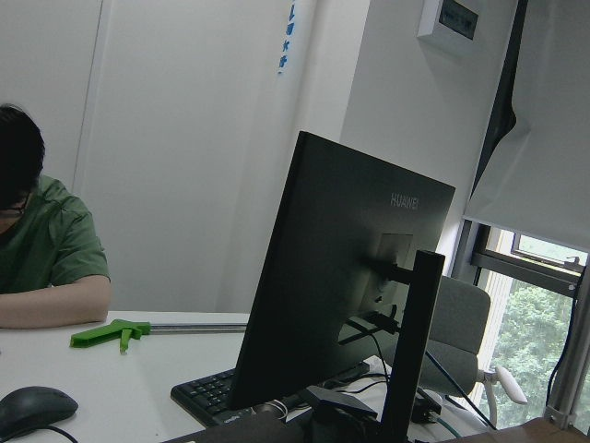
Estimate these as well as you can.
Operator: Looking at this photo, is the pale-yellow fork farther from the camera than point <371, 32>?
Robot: Not visible
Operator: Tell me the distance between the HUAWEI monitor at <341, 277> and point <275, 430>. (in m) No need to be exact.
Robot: 0.2 m
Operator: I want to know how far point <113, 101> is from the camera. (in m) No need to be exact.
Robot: 2.0 m
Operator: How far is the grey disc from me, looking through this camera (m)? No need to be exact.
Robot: Not in this picture
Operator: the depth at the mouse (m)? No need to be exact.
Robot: 0.6 m
